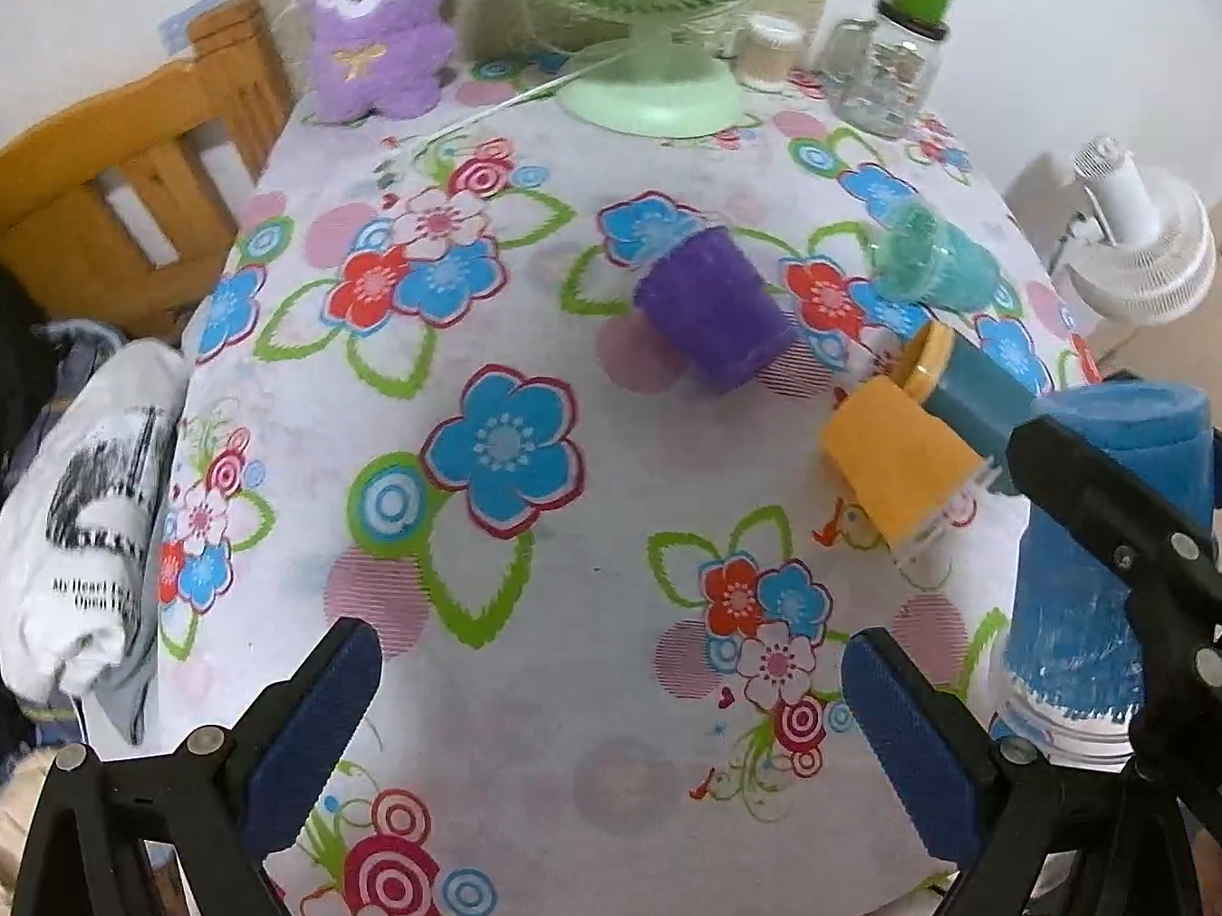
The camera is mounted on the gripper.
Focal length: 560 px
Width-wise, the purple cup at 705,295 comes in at 7.4 cm.
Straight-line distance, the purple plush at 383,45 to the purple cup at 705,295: 35.6 cm.
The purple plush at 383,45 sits 33.5 cm from the camera.
